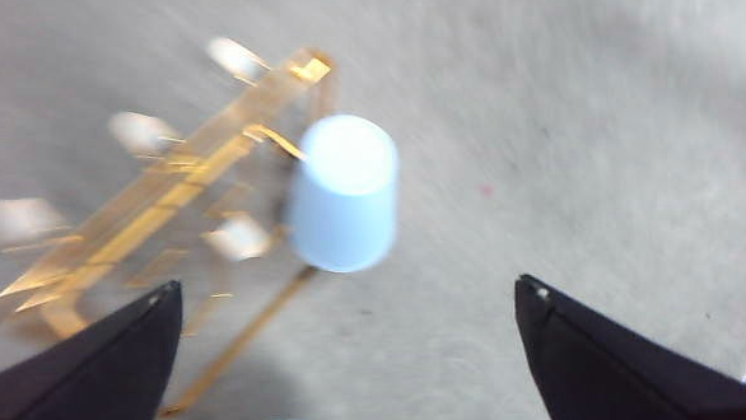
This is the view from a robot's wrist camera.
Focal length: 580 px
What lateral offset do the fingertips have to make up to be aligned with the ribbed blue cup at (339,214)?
7 mm to the left
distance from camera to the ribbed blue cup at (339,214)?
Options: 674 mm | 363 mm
363 mm
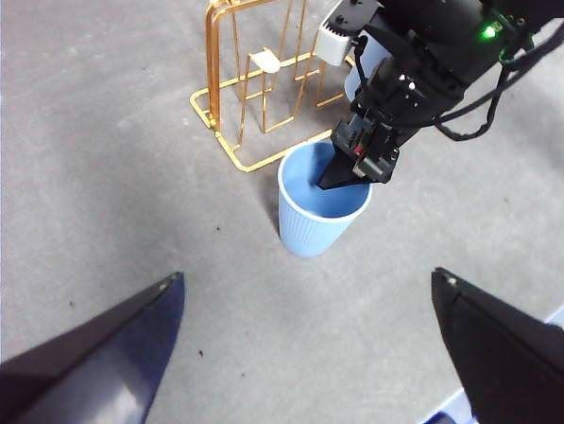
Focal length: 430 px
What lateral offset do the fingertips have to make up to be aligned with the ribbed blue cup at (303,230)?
5 mm to the left
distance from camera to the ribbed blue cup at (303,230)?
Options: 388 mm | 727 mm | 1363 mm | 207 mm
388 mm
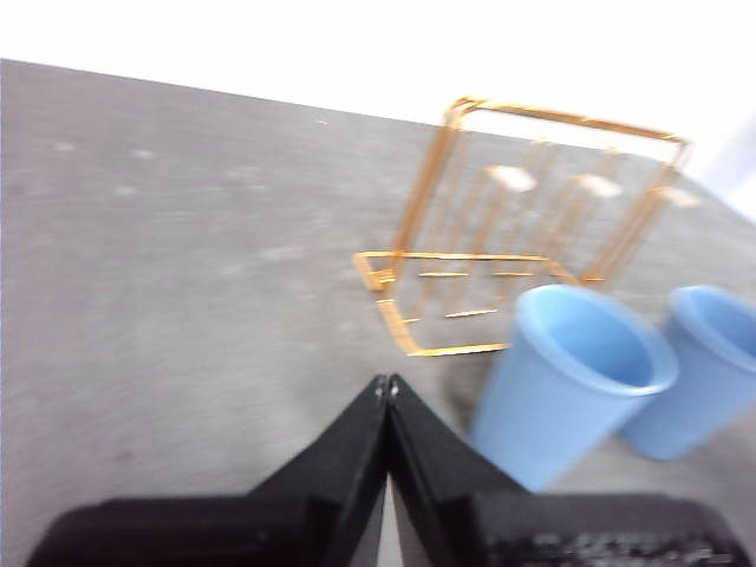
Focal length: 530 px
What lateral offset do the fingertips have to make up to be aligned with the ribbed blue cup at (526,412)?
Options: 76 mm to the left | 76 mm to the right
76 mm to the right
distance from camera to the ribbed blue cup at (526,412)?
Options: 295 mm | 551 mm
295 mm
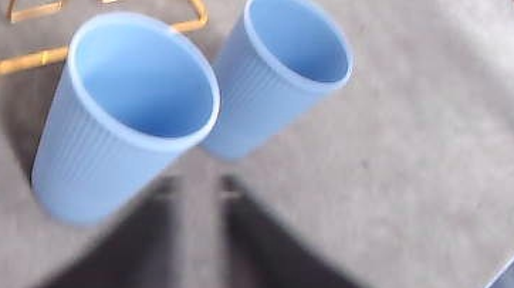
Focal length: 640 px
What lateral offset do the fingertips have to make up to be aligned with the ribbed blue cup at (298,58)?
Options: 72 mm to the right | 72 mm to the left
72 mm to the right
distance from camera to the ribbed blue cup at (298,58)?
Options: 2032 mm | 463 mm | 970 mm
463 mm
